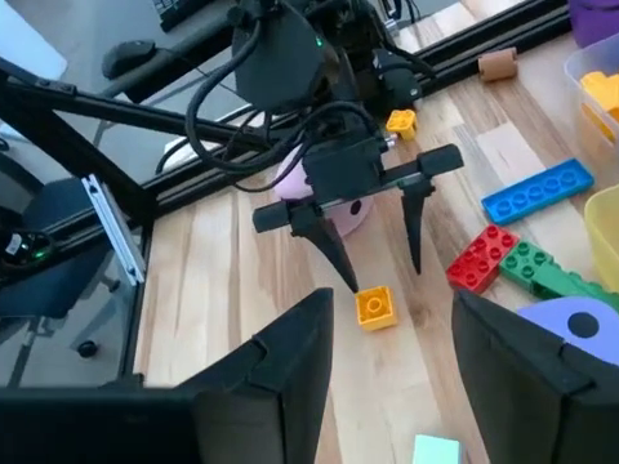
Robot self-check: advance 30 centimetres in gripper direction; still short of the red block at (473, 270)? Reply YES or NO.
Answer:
NO.
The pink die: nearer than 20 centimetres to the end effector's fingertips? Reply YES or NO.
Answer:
NO.
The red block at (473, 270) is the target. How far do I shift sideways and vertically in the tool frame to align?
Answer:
9.2 centimetres right / 10.2 centimetres down.
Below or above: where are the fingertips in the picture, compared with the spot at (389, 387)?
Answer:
Above.
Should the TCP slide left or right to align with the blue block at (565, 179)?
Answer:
Right.
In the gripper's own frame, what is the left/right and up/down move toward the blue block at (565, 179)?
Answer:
18.4 centimetres right / 3.4 centimetres down.
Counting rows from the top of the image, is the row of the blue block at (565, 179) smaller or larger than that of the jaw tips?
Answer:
Smaller.
